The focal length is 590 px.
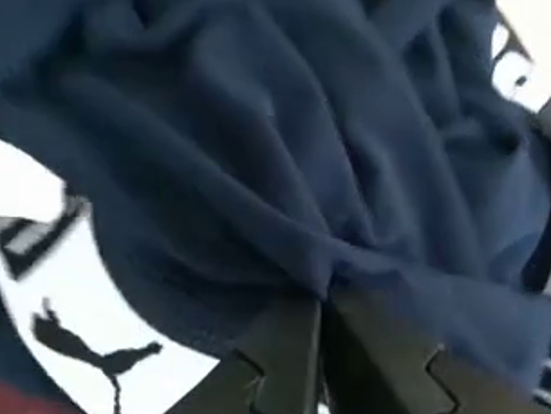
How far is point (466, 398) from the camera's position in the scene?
6.3 cm

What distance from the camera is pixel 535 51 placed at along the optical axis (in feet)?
0.624

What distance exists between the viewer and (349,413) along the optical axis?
0.285ft

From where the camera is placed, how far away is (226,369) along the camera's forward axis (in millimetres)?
70

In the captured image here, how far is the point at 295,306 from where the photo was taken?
90 millimetres

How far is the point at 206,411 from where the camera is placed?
60mm

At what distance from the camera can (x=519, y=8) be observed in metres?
0.190

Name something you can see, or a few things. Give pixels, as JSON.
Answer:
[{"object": "navy fabric", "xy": [331, 268]}]
